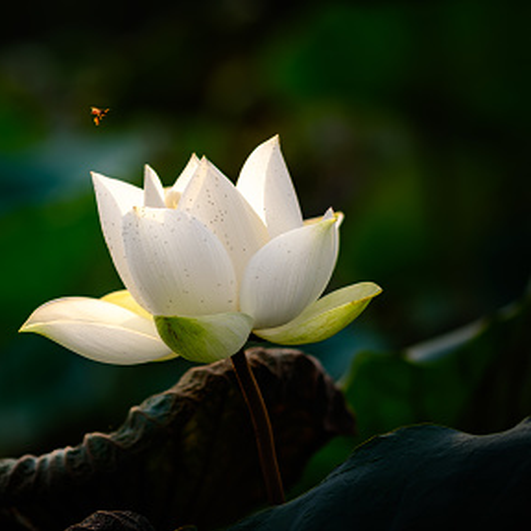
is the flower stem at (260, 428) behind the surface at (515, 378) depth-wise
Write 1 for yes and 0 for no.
0
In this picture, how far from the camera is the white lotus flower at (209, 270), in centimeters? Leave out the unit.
74.7
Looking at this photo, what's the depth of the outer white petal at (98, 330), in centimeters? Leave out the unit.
76.1
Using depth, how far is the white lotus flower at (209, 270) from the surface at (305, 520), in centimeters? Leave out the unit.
13.8
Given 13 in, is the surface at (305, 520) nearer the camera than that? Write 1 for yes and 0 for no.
0
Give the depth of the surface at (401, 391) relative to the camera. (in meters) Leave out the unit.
0.976
